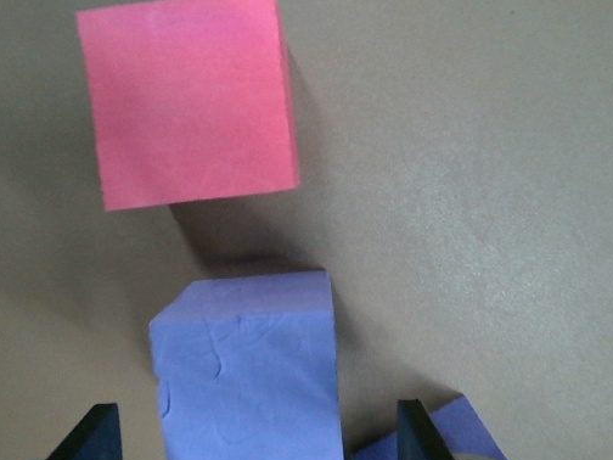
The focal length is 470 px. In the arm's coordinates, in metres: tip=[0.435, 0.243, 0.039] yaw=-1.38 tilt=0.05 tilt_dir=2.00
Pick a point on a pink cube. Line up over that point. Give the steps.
Pink cube: at (189, 82)
Spot straight below the gripper: (260, 406)
Error right in the image ≈ -0.017 m
Error up in the image ≈ 0.107 m
Image right, in the arm's axes = (cos(yaw), sin(yaw)) = (cos(-1.38), sin(-1.38)) = (0.190, -0.982)
Image up, in the arm's axes = (-sin(yaw), cos(yaw)) = (0.982, 0.190)
Move = error right * image right + error up * image up = -0.017 * (0.190, -0.982) + 0.107 * (0.982, 0.190) = (0.102, 0.037) m
New position = tip + move = (0.435, 0.243) + (0.102, 0.037) = (0.537, 0.280) m
Length of the move = sqrt(0.102^2 + 0.037^2) = 0.109 m
Lined up already (within 0.02 m)? 0.109 >= 0.02, so no
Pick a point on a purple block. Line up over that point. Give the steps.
Purple block: at (243, 346)
Spot straight below the gripper: (260, 406)
Error right in the image ≈ -0.003 m
Error up in the image ≈ 0.027 m
Image right, in the arm's axes = (cos(yaw), sin(yaw)) = (cos(-1.38), sin(-1.38)) = (0.190, -0.982)
Image up, in the arm's axes = (-sin(yaw), cos(yaw)) = (0.982, 0.190)
Move = error right * image right + error up * image up = -0.003 * (0.190, -0.982) + 0.027 * (0.982, 0.190) = (0.026, 0.008) m
New position = tip + move = (0.435, 0.243) + (0.026, 0.008) = (0.461, 0.251) m
Length of the move = sqrt(0.026^2 + 0.008^2) = 0.027 m
Lined up already (within 0.02 m)? 0.027 >= 0.02, so no
